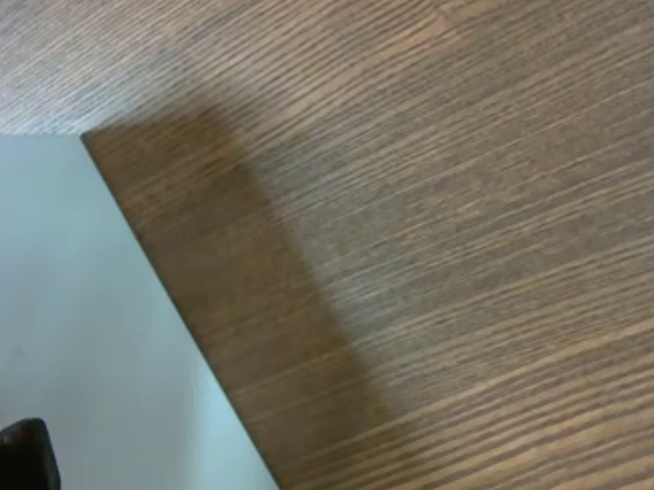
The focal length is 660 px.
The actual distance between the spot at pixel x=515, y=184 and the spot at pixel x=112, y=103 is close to 16.9 centimeters.
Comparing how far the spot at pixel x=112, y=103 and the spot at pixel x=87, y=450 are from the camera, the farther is the spot at pixel x=112, y=103.
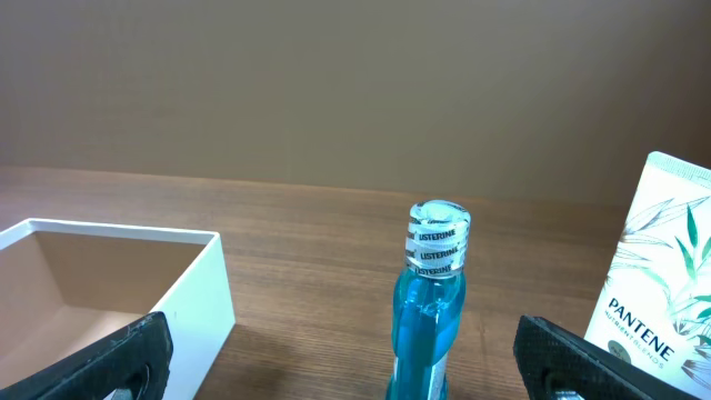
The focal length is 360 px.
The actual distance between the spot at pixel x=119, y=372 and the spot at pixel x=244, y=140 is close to 58.9 centimeters.
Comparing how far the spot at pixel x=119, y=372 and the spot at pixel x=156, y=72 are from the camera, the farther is the spot at pixel x=156, y=72.
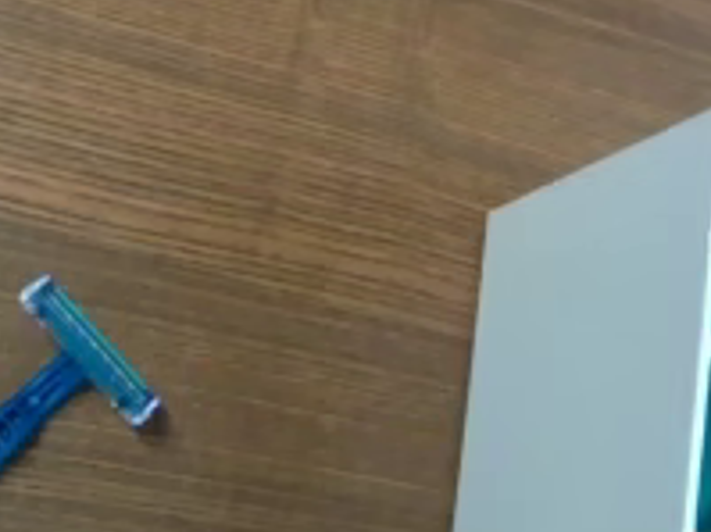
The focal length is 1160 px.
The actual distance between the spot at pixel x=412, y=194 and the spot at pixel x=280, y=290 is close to 5.1 centimeters.
